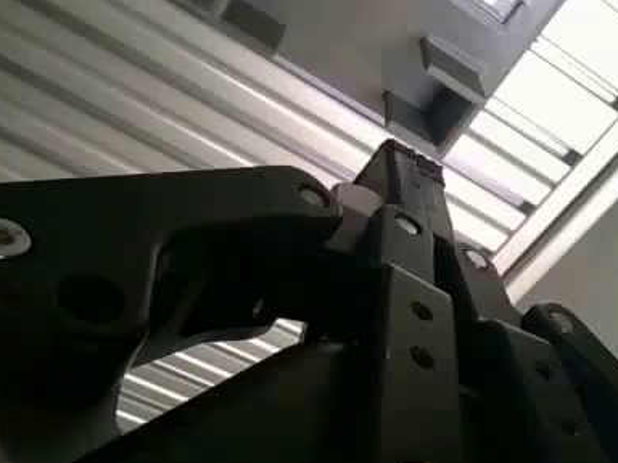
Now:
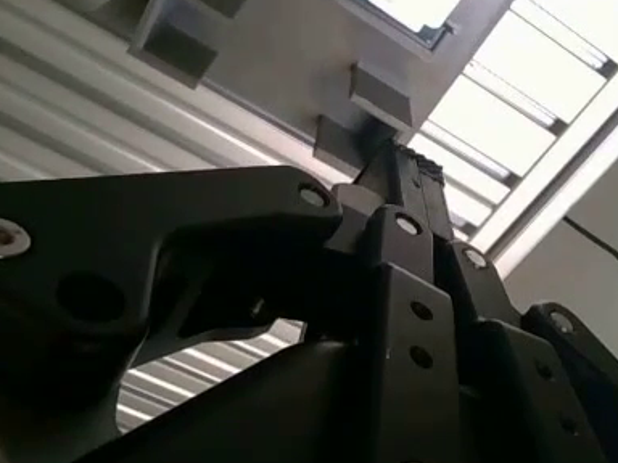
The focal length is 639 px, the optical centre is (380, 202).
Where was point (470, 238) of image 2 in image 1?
[525, 219]
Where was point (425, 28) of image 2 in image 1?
[500, 0]
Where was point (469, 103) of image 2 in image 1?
[534, 79]
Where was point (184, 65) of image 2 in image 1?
[260, 35]
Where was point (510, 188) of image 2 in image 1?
[571, 167]
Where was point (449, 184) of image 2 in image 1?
[510, 162]
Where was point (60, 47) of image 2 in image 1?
[126, 21]
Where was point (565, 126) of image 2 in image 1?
out of view
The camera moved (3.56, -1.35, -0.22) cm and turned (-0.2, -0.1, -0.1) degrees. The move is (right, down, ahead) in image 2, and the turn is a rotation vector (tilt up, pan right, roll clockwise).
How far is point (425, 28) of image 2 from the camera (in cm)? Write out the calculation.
Same point in image 1: (500, 0)
Lens distortion: small
With the camera's turn undone = (500, 0) rotated by (0.2, 0.1, 0.1) degrees = (502, -2)
Shift in x = 502 - 425 = 77 px
Pixels from centre = 502 - 380 = 122 px
Depth = (focal length * move right - pixels from centre * move ahead) / shift = (639 * 3.56 - 122 * (-0.22)) / 77 = (2274.84 - (-26.84)) / 77 = 2301.68 / 77 = 29.9 cm
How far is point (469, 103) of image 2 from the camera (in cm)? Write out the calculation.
Same point in image 1: (534, 79)
Lens distortion: small
With the camera's turn undone = (534, 79) rotated by (0.2, 0.1, 0.1) degrees = (536, 77)
Shift in x = 536 - 469 = 67 px
Pixels from centre = 536 - 380 = 156 px
Depth = (focal length * move right - pixels from centre * move ahead) / shift = (639 * 3.56 - 156 * (-0.22)) / 67 = (2274.84 - (-34.32)) / 67 = 2309.16 / 67 = 34.5 cm
